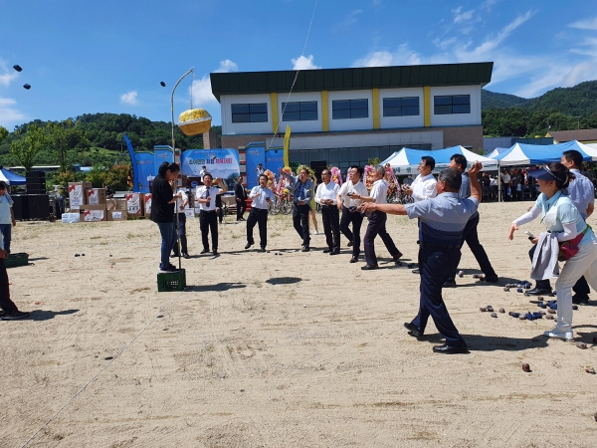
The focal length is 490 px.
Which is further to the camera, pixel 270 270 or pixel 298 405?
pixel 270 270

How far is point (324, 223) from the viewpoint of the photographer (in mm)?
11289

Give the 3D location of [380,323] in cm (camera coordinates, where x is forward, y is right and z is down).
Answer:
(569, 95, 115)

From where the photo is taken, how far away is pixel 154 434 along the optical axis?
338cm

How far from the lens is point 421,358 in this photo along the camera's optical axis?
4555 mm

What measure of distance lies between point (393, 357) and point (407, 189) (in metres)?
3.73

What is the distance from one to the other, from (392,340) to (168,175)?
4784 millimetres

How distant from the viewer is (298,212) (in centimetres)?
1200

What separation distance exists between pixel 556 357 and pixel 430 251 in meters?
1.48

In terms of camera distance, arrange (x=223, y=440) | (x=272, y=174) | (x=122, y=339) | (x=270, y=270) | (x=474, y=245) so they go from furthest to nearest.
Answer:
(x=272, y=174), (x=270, y=270), (x=474, y=245), (x=122, y=339), (x=223, y=440)

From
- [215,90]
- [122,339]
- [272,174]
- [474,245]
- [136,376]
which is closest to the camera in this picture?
[136,376]

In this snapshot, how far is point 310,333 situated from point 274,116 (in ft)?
128

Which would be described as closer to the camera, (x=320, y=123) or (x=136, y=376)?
(x=136, y=376)

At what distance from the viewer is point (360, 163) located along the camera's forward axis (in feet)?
140

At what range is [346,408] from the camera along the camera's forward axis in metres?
3.65

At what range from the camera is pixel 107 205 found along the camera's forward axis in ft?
79.4

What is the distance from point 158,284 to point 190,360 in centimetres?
323

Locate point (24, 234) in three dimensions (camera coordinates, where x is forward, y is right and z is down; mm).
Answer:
(18500, -10336, 394)

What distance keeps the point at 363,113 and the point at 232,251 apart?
3391cm

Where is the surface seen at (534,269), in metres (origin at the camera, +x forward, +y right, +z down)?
(4.79, 2.31, 0.44)

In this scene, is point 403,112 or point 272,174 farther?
point 403,112

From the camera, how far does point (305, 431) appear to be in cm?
334

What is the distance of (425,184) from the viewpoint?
775 cm
